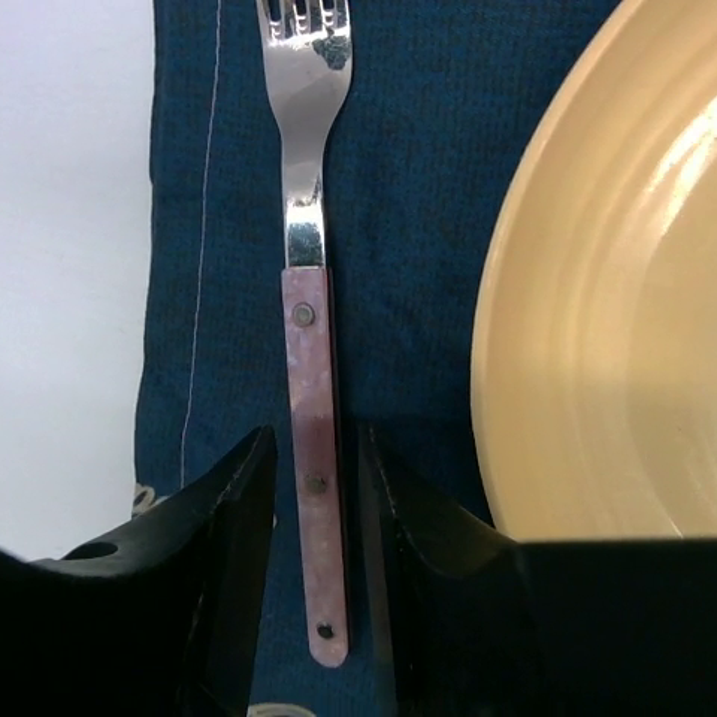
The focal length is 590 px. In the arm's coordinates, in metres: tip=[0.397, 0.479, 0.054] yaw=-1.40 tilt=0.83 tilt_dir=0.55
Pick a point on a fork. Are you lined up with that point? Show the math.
Fork: at (306, 44)
Where the gripper would land if lowered straight down: (326, 433)
Offset right in the image ≈ -0.003 m
Offset up in the image ≈ 0.097 m
Image right, in the arm's axes = (cos(yaw), sin(yaw)) = (cos(-1.40), sin(-1.40)) = (0.170, -0.985)
Image up, in the arm's axes = (-sin(yaw), cos(yaw)) = (0.985, 0.170)
Move = offset right · image right + offset up · image up = -0.003 · (0.170, -0.985) + 0.097 · (0.985, 0.170) = (0.095, 0.019) m
New position = tip + move = (0.397, 0.479) + (0.095, 0.019) = (0.492, 0.498) m
Distance to move = √(0.095² + 0.019²) = 0.097 m
Lined up (within 0.02 m)? 0.097 ≥ 0.02, so no
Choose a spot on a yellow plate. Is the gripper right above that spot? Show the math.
Yellow plate: at (641, 372)
Where the gripper would land if lowered straight down: (326, 433)
Offset right in the image ≈ 0.073 m
Offset up in the image ≈ 0.019 m
Image right, in the arm's axes = (cos(yaw), sin(yaw)) = (cos(-1.40), sin(-1.40)) = (0.170, -0.985)
Image up, in the arm's axes = (-sin(yaw), cos(yaw)) = (0.985, 0.170)
Move = offset right · image right + offset up · image up = 0.073 · (0.170, -0.985) + 0.019 · (0.985, 0.170) = (0.031, -0.069) m
New position = tip + move = (0.397, 0.479) + (0.031, -0.069) = (0.428, 0.410) m
Distance to move = √(0.031² + (-0.069)²) = 0.076 m
Lined up (within 0.02 m)? 0.076 ≥ 0.02, so no
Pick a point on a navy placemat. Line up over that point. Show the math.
Navy placemat: at (456, 82)
Where the gripper would land if lowered straight down: (326, 433)
Offset right in the image ≈ 0.033 m
Offset up in the image ≈ 0.084 m
Image right, in the arm's axes = (cos(yaw), sin(yaw)) = (cos(-1.40), sin(-1.40)) = (0.170, -0.985)
Image up, in the arm's axes = (-sin(yaw), cos(yaw)) = (0.985, 0.170)
Move = offset right · image right + offset up · image up = 0.033 · (0.170, -0.985) + 0.084 · (0.985, 0.170) = (0.088, -0.018) m
New position = tip + move = (0.397, 0.479) + (0.088, -0.018) = (0.485, 0.461) m
Distance to move = √(0.088² + (-0.018)²) = 0.090 m
Lined up already (within 0.02 m)? 0.090 ≥ 0.02, so no
